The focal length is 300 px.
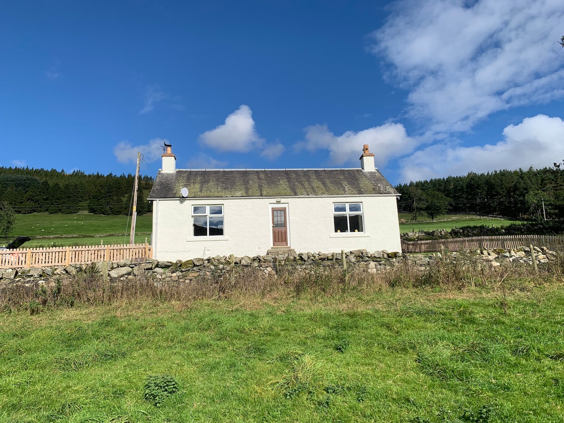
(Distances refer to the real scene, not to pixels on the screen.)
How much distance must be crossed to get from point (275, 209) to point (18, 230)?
172ft

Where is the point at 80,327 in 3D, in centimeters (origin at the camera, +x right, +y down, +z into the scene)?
(-444, 255, 653)

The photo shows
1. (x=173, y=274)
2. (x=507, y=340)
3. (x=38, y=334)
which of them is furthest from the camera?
(x=173, y=274)

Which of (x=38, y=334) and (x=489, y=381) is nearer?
(x=489, y=381)

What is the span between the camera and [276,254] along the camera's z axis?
15688 millimetres

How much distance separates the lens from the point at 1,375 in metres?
4.42

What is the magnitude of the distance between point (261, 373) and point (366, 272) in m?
6.74

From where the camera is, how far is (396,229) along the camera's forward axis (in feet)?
57.2

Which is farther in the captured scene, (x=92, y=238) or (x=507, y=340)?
(x=92, y=238)

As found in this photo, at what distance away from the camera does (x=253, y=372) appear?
4293 millimetres

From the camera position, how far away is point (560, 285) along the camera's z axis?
8.98 metres

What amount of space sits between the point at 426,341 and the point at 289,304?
3736 mm

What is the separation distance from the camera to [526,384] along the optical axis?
3684mm

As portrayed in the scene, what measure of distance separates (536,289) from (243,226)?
12.5 metres

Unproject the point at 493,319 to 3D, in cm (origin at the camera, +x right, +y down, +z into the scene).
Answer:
(434, 221, 608)

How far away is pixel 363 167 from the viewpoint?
20.4 m

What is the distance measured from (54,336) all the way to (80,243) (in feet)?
94.6

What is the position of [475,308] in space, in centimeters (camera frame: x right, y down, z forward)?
(450, 226, 689)

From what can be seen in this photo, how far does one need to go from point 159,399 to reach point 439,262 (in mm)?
9669

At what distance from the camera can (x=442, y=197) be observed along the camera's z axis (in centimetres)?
5838

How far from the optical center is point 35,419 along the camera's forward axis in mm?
3328

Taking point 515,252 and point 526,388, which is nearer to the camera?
point 526,388

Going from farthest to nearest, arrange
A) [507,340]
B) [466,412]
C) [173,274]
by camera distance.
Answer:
1. [173,274]
2. [507,340]
3. [466,412]
